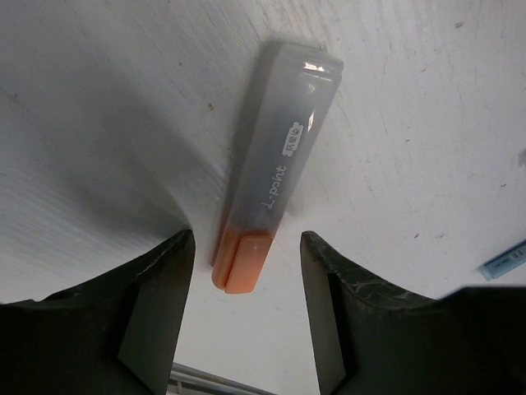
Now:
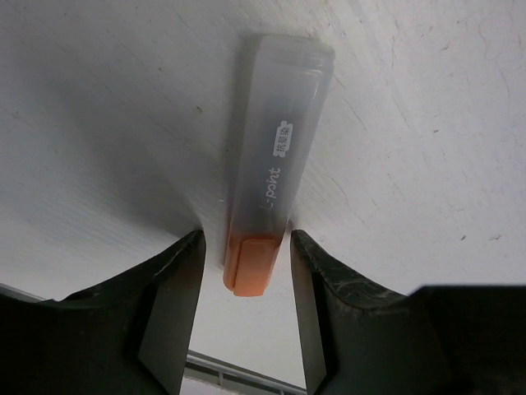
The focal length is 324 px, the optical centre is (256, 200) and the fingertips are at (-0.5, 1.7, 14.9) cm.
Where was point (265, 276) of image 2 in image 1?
[257, 273]
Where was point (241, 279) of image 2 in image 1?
[234, 277]
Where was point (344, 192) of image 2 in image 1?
[327, 192]
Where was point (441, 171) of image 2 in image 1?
[407, 176]
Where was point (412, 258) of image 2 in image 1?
[375, 255]
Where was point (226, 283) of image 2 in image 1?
[215, 281]
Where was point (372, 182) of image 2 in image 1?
[352, 183]
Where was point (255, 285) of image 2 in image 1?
[246, 283]
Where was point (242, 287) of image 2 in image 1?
[234, 285]
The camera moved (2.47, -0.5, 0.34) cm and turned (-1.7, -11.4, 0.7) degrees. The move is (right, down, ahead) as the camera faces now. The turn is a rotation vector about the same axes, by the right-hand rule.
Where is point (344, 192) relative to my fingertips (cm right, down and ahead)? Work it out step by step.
In image 1: (327, 192)
Lens distortion: small
Without the rotation = (327, 192) rotated by (1.7, 11.4, -0.7) degrees = (399, 180)
Parallax in x = 399 - 344 = 55 px
Pixels from centre = 399 - 256 = 143 px
Depth = (focal length * move right - pixels from centre * move ahead) / parallax = (324 * 2.47 - 143 * 0.34) / 55 = (800.28 - 48.62) / 55 = 751.66 / 55 = 13.7 cm
Right of the camera = (x - centre x) * depth / focal length = (344 - 256) * 13.7 / 324 = 3.7 cm
Down from the camera = (y - centre y) * depth / focal length = (192 - 200) * 13.7 / 324 = -0.3 cm
From the fingertips = (right, down, depth) - fingertips = (3.7, -0.3, 13.7) - (-0.5, 1.7, 14.9) = (4.2, -2.0, -1.2) cm
Between the fingers? no
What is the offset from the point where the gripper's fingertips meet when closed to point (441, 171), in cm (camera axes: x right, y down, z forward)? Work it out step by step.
In image 1: (407, 176)
Lens distortion: small
Without the rotation = (407, 176) rotated by (1.7, 11.4, -0.7) degrees = (495, 160)
Parallax in x = 495 - 441 = 54 px
Pixels from centre = 495 - 256 = 239 px
Depth = (focal length * move right - pixels from centre * move ahead) / parallax = (324 * 2.47 - 239 * 0.34) / 54 = (800.28 - 81.26) / 54 = 719.02 / 54 = 13.3 cm
Right of the camera = (x - centre x) * depth / focal length = (441 - 256) * 13.3 / 324 = 7.6 cm
Down from the camera = (y - centre y) * depth / focal length = (171 - 200) * 13.3 / 324 = -1.2 cm
From the fingertips = (right, down, depth) - fingertips = (7.6, -1.2, 13.3) - (-0.5, 1.7, 14.9) = (8.1, -2.9, -1.6) cm
Between the fingers? no
